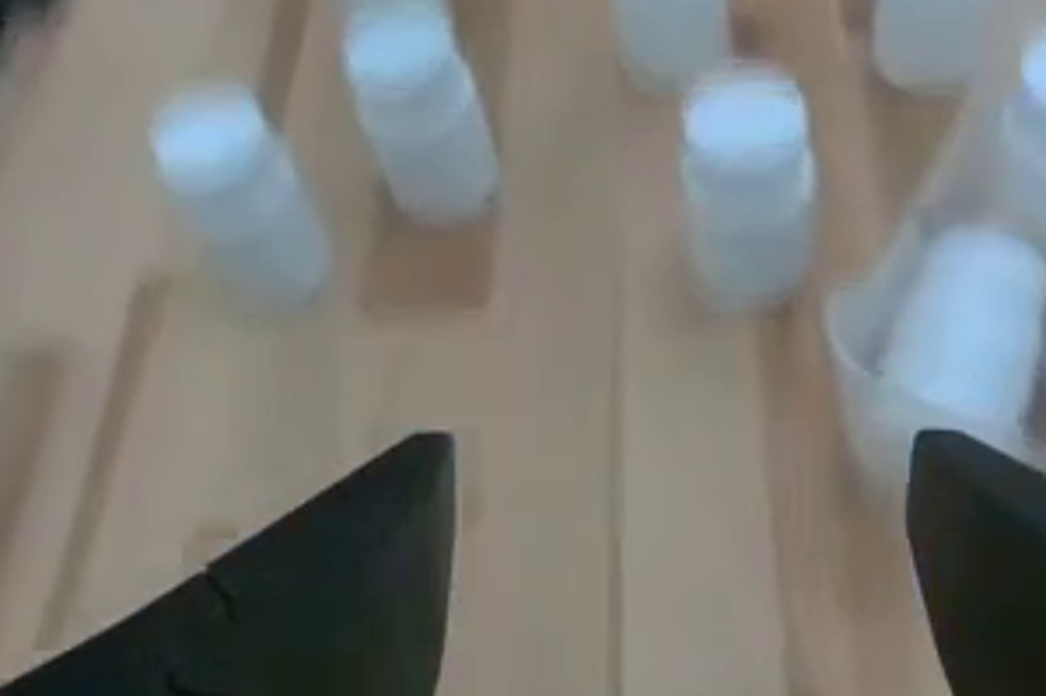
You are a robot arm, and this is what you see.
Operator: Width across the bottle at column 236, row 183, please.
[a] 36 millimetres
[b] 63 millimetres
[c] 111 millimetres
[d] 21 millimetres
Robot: a
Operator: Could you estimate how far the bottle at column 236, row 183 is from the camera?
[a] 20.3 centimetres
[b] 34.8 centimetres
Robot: b
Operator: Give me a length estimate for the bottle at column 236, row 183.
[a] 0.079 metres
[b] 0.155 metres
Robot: a
